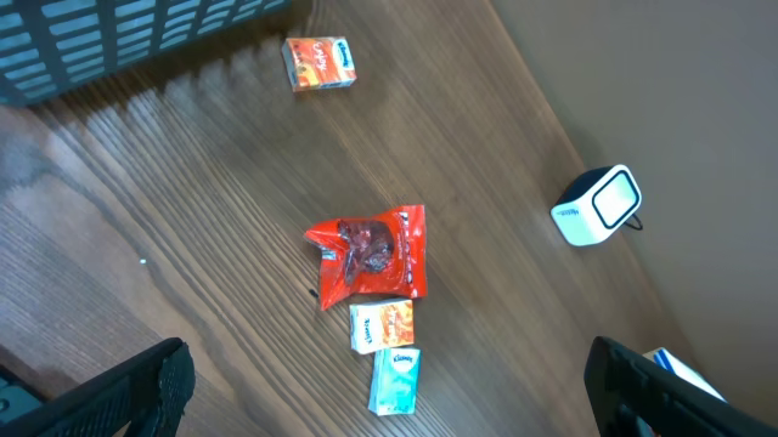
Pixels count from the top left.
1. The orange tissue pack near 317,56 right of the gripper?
No
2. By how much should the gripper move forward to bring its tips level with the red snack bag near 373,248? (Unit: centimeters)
30 centimeters
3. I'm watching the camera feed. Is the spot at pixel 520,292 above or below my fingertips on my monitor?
Above
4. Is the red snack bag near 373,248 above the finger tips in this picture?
Yes
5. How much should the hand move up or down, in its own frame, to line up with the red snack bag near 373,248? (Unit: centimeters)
Down by 14 centimeters
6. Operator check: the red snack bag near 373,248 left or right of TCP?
Left
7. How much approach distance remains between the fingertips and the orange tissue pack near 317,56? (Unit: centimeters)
40 centimeters
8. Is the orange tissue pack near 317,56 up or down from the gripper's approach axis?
Up
